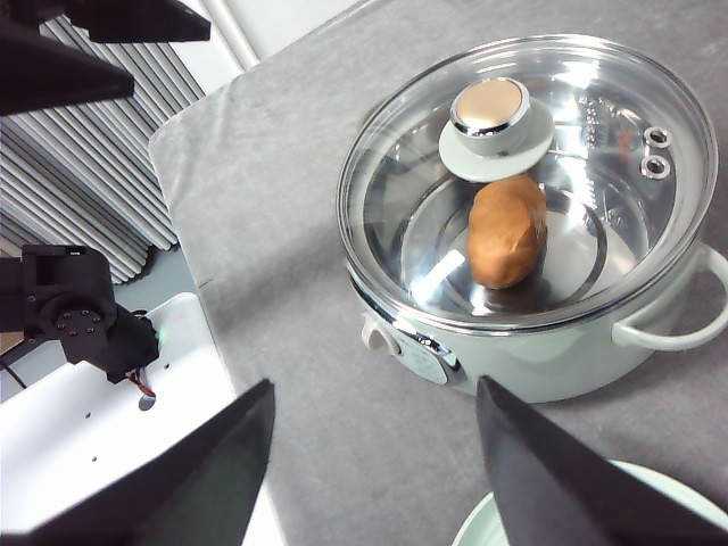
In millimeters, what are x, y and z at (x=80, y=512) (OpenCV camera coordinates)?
(-40, 33, 71)

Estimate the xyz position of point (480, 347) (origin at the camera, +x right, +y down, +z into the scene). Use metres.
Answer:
(0.064, 0.045, 0.307)

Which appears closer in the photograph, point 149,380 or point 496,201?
point 496,201

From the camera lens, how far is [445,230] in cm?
45.8

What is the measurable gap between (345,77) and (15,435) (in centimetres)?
56.4

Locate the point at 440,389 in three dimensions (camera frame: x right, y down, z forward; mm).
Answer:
(55, 97, 423)

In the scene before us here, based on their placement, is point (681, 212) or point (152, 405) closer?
point (681, 212)

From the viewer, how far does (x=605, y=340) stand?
29.7 centimetres

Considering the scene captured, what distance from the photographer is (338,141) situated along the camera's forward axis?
0.620 m

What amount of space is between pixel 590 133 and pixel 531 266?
0.361 feet

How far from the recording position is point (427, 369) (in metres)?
0.359

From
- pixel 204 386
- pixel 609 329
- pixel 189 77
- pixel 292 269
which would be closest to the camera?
pixel 609 329

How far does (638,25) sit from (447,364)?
47.0 cm

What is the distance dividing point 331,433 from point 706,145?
1.108ft

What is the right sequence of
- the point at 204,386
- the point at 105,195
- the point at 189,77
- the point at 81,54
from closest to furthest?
the point at 81,54 < the point at 204,386 < the point at 189,77 < the point at 105,195

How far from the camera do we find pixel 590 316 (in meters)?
0.279

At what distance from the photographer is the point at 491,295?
0.410m

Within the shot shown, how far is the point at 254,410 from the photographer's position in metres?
0.106

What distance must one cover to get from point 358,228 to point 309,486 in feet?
0.697

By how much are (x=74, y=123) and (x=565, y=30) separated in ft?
4.221

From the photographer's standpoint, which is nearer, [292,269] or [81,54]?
[81,54]

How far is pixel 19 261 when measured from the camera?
1.359ft

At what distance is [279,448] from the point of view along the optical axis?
441mm
